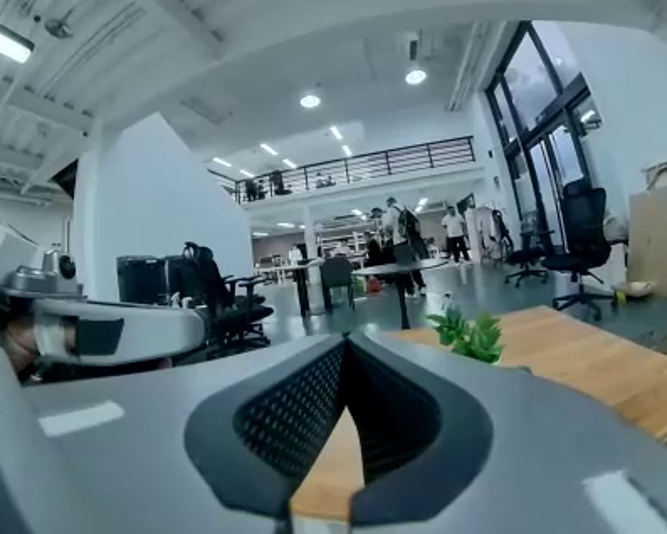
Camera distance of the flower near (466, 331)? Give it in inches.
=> Around 27.4in
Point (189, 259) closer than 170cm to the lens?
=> No
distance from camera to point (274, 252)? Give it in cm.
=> Around 762.1cm
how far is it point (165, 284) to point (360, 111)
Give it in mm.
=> Around 6324mm
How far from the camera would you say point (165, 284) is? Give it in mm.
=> Around 2838mm
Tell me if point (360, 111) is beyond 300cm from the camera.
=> Yes
